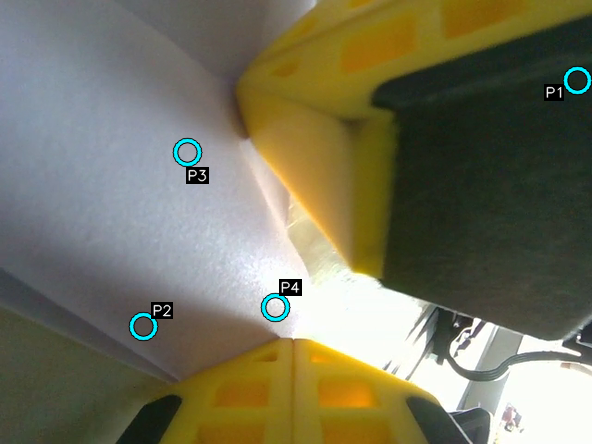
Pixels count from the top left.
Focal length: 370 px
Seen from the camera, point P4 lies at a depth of ten centimetres.
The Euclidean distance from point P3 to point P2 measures three centimetres.
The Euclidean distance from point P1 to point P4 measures eight centimetres.
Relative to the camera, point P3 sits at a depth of six centimetres.
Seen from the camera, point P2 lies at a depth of seven centimetres.
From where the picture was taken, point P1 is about three centimetres away.
